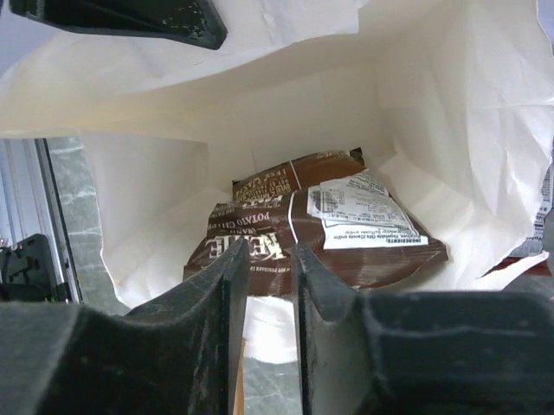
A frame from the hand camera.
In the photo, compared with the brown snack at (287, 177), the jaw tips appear lower.
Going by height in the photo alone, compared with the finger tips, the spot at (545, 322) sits lower.
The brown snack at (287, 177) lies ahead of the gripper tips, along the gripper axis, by 142 millimeters.
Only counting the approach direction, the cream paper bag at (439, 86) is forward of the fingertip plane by 115 millimeters.
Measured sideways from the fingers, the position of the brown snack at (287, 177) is 7 millimeters to the right.
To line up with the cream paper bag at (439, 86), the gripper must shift right.
